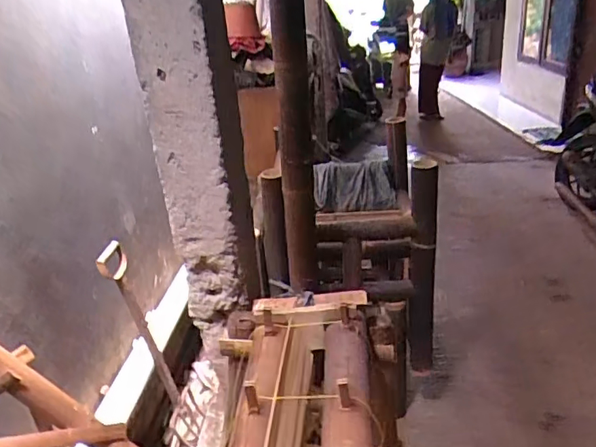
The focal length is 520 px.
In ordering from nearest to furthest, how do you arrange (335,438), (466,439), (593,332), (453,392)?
(335,438) < (466,439) < (453,392) < (593,332)

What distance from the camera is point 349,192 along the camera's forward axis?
2.252 m

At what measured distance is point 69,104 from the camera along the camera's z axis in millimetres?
1629

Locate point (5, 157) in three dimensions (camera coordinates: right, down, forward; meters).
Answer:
(-0.706, -0.160, 1.262)

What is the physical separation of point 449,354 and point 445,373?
9.3 centimetres

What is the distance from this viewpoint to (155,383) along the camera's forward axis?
2021 mm

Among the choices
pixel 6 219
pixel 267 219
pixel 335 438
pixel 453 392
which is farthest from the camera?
pixel 453 392

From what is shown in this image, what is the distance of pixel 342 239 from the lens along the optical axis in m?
1.723

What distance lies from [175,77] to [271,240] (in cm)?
88.6

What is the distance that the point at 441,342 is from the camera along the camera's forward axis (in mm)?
2227

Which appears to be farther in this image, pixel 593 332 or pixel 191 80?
pixel 593 332

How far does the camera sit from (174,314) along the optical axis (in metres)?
2.177

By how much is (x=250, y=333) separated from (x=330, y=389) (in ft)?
0.836

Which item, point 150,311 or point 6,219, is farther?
point 150,311

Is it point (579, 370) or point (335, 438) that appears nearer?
point (335, 438)

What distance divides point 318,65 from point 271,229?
150.3 centimetres

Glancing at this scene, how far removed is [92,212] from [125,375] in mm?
729

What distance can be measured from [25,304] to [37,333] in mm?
107

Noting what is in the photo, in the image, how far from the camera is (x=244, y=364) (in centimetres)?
101.2

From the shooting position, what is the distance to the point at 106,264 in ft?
5.394

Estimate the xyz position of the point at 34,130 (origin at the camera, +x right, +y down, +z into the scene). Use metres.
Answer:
(-0.678, -0.239, 1.350)

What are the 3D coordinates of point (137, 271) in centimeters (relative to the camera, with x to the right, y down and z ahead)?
(-65.7, 19.6, 214.5)

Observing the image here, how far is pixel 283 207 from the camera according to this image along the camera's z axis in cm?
156.1
